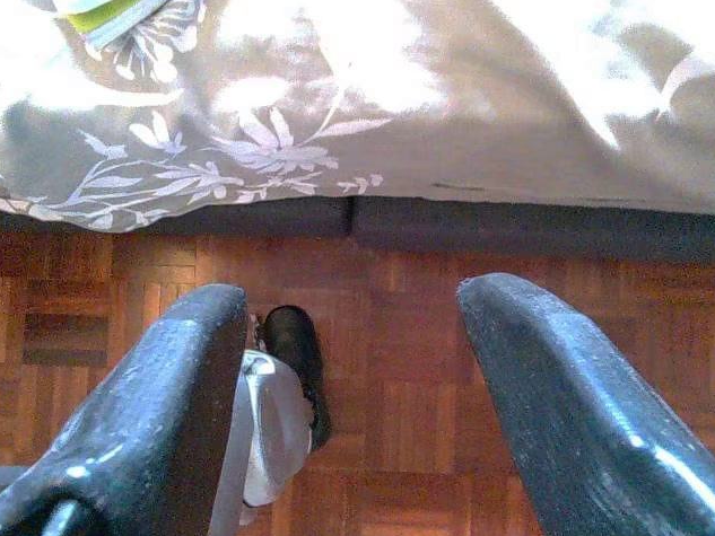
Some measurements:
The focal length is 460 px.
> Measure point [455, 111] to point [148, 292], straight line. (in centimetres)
59.4cm
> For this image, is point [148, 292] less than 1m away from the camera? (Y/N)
Y
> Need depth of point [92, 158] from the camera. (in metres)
0.312m
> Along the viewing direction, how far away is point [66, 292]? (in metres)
0.712m
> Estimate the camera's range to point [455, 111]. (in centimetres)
27.5cm
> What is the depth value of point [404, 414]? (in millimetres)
696mm
